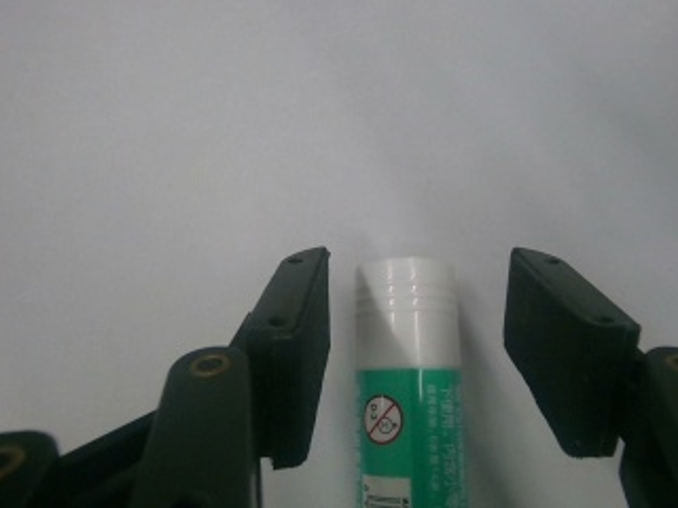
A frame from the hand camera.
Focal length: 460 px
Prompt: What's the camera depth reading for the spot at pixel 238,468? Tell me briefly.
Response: Roughly 4.7 centimetres from the viewpoint.

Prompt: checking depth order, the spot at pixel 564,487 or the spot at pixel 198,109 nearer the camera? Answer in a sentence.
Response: I'd say the spot at pixel 564,487.

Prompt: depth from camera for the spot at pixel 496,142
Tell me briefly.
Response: Approximately 14.0 centimetres.

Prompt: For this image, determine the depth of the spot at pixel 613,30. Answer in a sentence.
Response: The spot at pixel 613,30 sits about 14.7 centimetres away.

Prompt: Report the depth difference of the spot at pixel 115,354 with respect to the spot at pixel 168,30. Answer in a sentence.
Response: That's about -3.5 centimetres.

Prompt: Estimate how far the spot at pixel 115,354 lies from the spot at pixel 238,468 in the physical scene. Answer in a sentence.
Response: The distance is about 10.4 centimetres.

